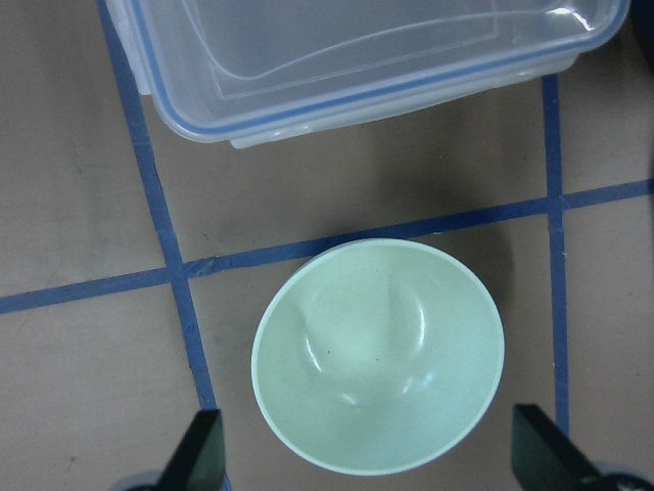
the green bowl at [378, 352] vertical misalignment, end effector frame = down 1.1 inches
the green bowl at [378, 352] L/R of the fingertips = right
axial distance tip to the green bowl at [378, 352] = 5.8 inches
